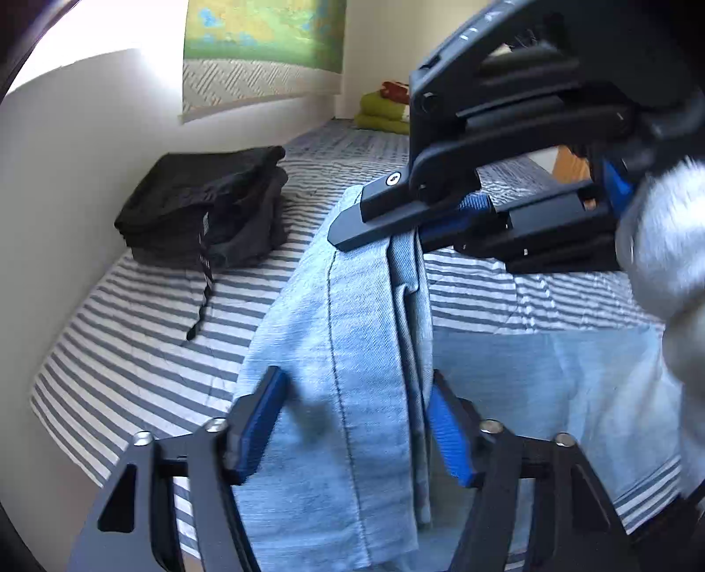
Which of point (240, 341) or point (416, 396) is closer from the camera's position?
point (416, 396)

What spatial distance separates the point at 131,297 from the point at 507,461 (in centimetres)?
51.1

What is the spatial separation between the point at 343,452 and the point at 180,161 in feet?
1.828

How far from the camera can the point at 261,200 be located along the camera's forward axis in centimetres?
39.5

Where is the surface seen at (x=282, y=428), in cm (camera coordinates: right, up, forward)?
(-3.4, -6.4, 11.6)

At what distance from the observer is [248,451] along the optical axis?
0.068 meters

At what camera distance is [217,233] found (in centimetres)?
33.0

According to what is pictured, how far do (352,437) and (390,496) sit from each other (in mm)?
40

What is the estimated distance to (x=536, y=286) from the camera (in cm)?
41.8

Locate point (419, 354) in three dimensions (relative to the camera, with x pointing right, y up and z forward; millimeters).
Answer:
(27, -24, 108)

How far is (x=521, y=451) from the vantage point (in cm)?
6.1

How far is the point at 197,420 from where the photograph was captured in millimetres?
229

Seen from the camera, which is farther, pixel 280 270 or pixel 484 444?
pixel 280 270

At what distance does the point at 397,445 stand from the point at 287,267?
34.3 centimetres

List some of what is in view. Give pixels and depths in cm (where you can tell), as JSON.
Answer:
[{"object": "light blue denim pants", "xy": [335, 352], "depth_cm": 11.4}, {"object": "blue-and-white striped quilt", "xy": [132, 352]}]

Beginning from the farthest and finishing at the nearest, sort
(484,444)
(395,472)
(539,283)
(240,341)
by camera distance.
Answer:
(539,283) → (240,341) → (395,472) → (484,444)

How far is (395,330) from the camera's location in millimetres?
109

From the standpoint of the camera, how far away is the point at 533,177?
102.7cm
